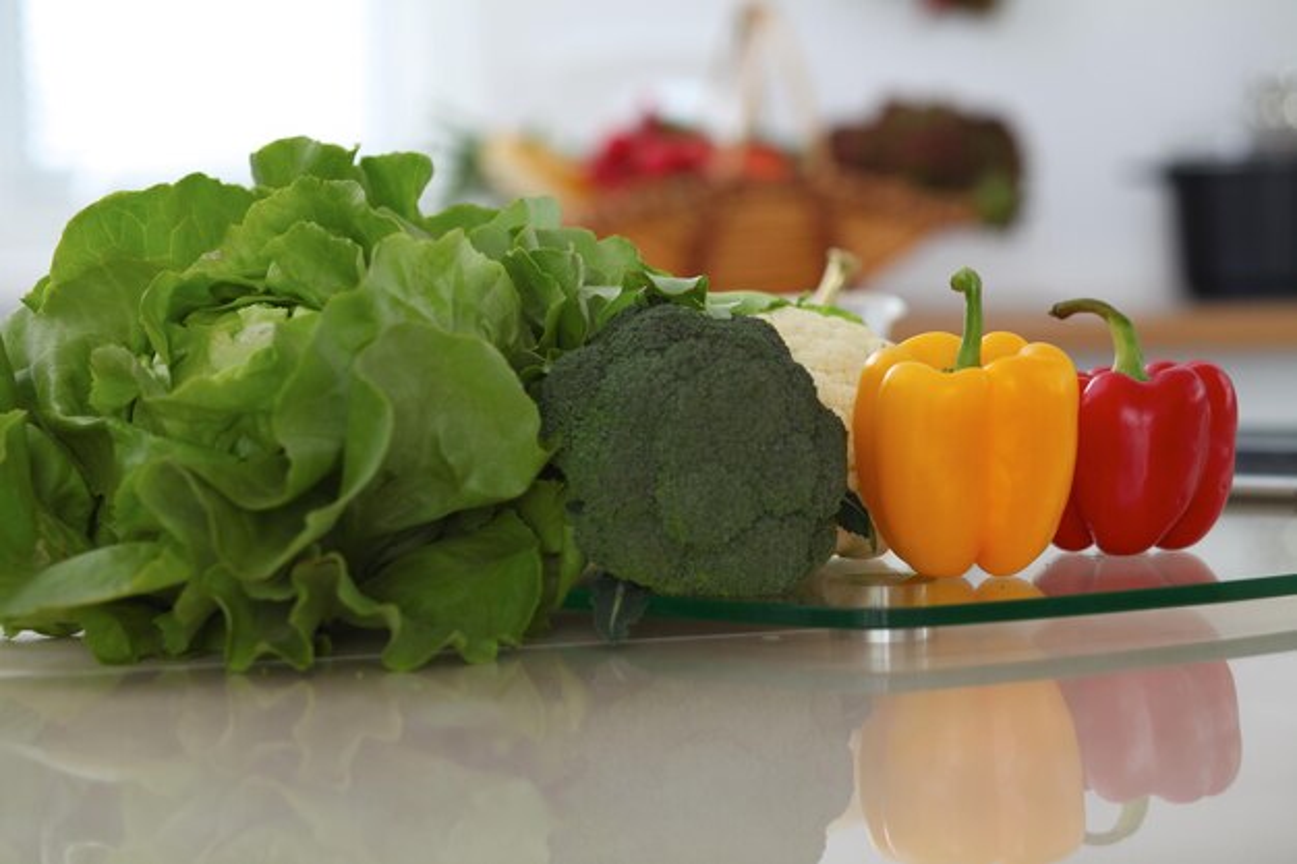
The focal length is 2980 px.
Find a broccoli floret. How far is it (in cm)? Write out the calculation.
Position in the image: (695, 454)
Endpoints: (579, 349), (821, 564)
Apparent size = sqrt((821 - 579)^2 + (564 - 349)^2) = 324 px
Real size: about 12.2 cm
Distance from the camera = focal length * real size / apparent size = 2980 * 12.2 / 324 = 112.2 cm
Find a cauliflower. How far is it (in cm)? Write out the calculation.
Position in the image: (831, 367)
Endpoints: (829, 253), (862, 556)
Apparent size = sqrt((862 - 829)^2 + (556 - 253)^2) = 305 px
Real size: about 13.0 cm
Distance from the camera = focal length * real size / apparent size = 2980 * 13.0 / 305 = 127.0 cm
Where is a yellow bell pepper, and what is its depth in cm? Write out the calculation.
Position in the image: (966, 444)
Endpoints: (960, 574), (974, 274)
Apparent size = sqrt((974 - 960)^2 + (574 - 274)^2) = 300 px
Real size: about 12.0 cm
Distance from the camera = focal length * real size / apparent size = 2980 * 12.0 / 300 = 119.2 cm
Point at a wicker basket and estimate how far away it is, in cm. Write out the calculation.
Position in the image: (773, 224)
Endpoints: (570, 220), (972, 220)
Apparent size = 972 - 570 = 402 px
Real size: about 33.3 cm
Distance from the camera = focal length * real size / apparent size = 2980 * 33.3 / 402 = 246.9 cm
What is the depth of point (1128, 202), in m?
3.106
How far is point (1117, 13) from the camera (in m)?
3.074
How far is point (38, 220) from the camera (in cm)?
318.0
